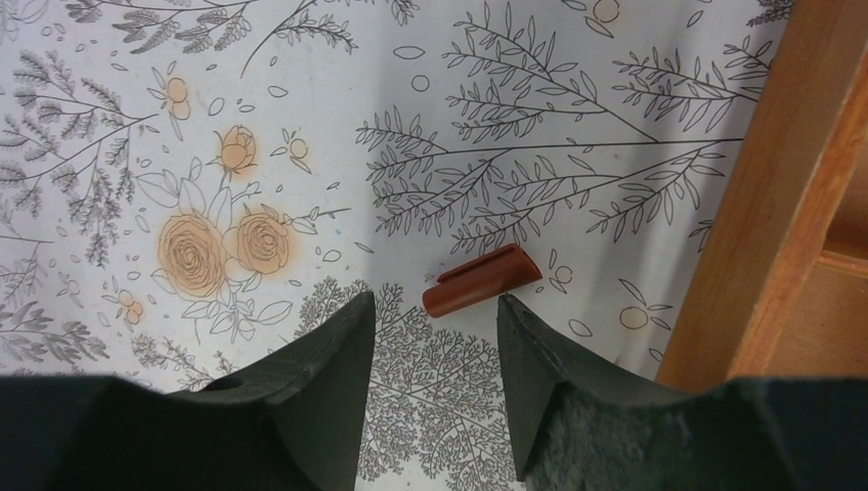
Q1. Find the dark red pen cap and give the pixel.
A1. 481,280

